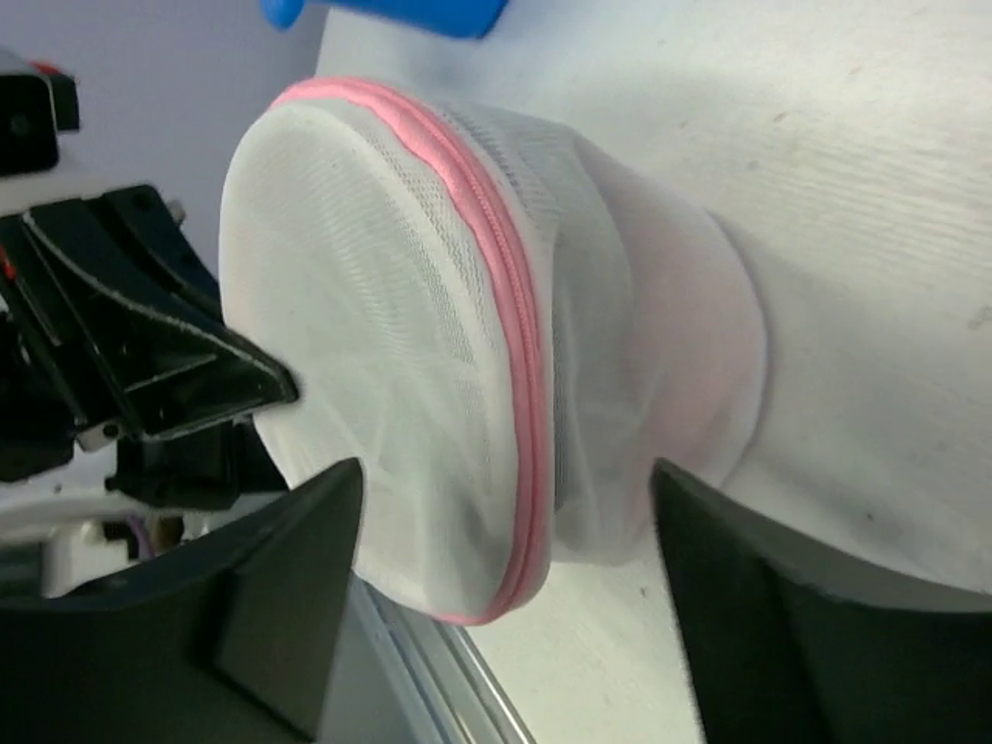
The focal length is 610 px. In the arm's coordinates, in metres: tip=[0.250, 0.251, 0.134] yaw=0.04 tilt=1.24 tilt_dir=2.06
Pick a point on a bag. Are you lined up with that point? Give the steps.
Bag: pixel (465, 341)
Going straight down, the gripper lands at: (502, 455)
Error right in the picture ≈ 0.012 m, ignoring height (the point only appears left of the landing spot because of the viewpoint)
Error up in the picture ≈ 0.024 m
Picture right, in the arm's axes = (cos(yaw), sin(yaw)) = (cos(0.04), sin(0.04)) = (0.999, 0.040)
Picture up, in the arm's axes = (-sin(yaw), cos(yaw)) = (-0.040, 0.999)
Move = error right × picture right + error up × picture up = 0.012 × (0.999, 0.040) + 0.024 × (-0.040, 0.999) = (0.011, 0.024) m
New position = tip + move = (0.250, 0.251) + (0.011, 0.024) = (0.261, 0.275) m
Length of the move = √(0.011² + 0.024²) = 0.026 m
Lined up (within 0.02 m)? 0.026 ≥ 0.02, so no
